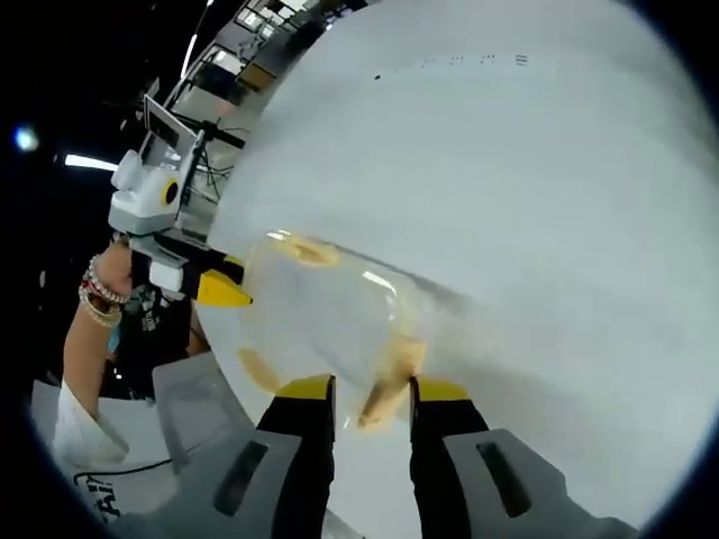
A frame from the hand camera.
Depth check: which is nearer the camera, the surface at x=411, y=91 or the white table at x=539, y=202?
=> The white table at x=539, y=202
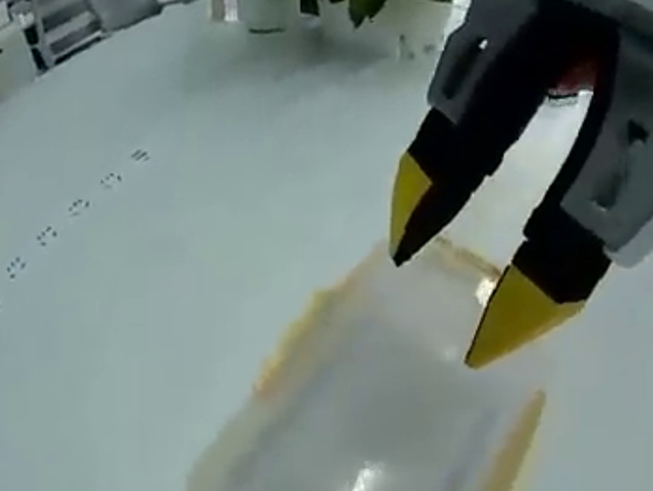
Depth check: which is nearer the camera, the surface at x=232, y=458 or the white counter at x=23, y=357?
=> The surface at x=232, y=458
